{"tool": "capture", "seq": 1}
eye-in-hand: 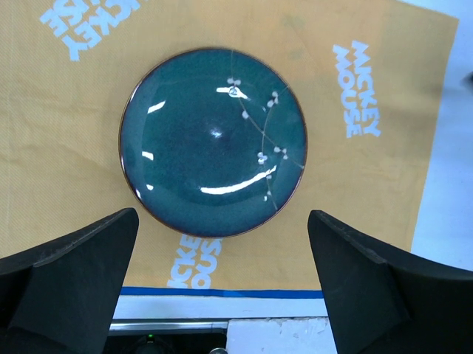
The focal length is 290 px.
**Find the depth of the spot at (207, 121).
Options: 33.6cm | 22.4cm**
33.6cm

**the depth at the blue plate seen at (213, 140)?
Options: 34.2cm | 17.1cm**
34.2cm

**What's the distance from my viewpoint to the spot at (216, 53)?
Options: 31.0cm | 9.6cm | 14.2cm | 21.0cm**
31.0cm

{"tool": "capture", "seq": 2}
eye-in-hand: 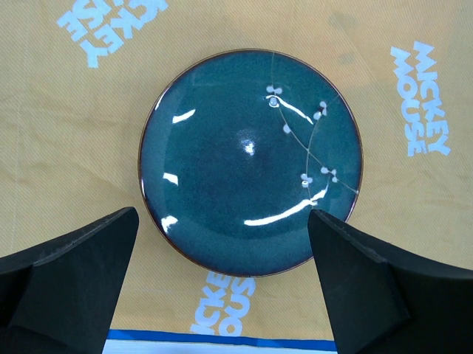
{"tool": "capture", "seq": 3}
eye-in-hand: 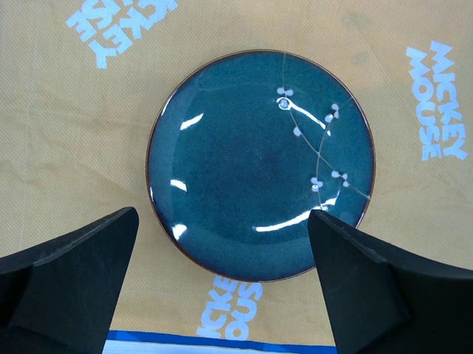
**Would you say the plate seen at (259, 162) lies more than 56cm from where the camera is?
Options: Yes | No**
No

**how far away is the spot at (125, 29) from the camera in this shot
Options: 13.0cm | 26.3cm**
26.3cm

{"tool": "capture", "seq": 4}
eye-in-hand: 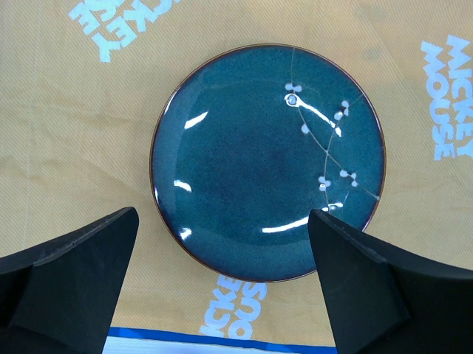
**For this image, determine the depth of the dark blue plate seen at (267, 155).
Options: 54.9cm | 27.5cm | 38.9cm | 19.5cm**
27.5cm

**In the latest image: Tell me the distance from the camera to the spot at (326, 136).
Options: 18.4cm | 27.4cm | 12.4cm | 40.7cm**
27.4cm

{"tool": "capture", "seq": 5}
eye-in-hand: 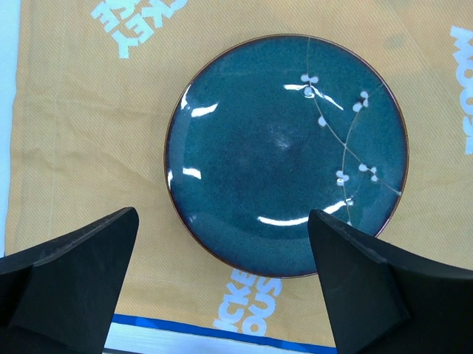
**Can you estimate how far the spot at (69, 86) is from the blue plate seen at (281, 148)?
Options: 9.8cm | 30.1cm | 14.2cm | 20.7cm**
20.7cm

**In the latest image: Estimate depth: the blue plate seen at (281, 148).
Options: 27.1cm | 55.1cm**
27.1cm

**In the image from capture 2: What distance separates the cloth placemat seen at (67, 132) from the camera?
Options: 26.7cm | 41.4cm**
26.7cm

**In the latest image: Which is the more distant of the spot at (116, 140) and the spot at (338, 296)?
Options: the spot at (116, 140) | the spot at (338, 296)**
the spot at (116, 140)

